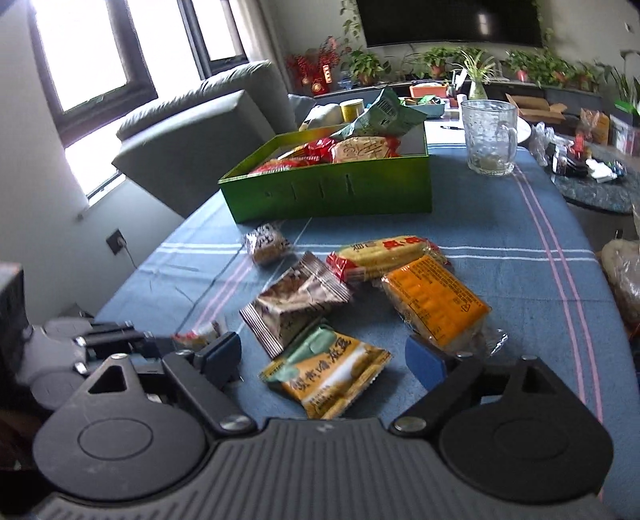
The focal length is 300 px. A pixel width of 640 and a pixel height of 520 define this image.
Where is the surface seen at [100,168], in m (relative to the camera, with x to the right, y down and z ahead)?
(-1.038, -0.454, 1.041)

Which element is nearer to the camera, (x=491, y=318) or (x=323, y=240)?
(x=491, y=318)

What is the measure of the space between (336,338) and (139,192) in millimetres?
1358

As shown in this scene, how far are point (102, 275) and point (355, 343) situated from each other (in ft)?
4.023

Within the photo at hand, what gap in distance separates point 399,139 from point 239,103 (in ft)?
1.305

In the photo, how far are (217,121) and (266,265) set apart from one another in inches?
19.14

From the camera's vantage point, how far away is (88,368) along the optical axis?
14.6 cm

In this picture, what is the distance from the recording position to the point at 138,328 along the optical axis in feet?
0.944

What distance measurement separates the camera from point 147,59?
109.4cm

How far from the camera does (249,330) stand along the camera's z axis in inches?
9.77

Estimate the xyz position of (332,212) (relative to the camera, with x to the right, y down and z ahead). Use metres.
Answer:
(0.012, -0.065, 0.362)

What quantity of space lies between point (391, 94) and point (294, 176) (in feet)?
0.609

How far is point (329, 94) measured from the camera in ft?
7.261

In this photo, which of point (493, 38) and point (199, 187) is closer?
point (199, 187)

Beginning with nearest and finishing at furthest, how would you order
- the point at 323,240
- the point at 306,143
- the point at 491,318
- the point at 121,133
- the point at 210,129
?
the point at 491,318 < the point at 323,240 < the point at 306,143 < the point at 210,129 < the point at 121,133

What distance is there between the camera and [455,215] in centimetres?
30.9

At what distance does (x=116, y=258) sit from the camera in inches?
41.64

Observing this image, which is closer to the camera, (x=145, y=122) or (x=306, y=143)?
(x=306, y=143)

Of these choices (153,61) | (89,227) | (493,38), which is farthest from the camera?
(493,38)

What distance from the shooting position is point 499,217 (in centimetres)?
28.6

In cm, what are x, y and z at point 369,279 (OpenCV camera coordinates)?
(3.7, 1.1, 23.7)

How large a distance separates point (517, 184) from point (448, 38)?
7.935 ft

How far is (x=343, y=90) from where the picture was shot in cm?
222.7
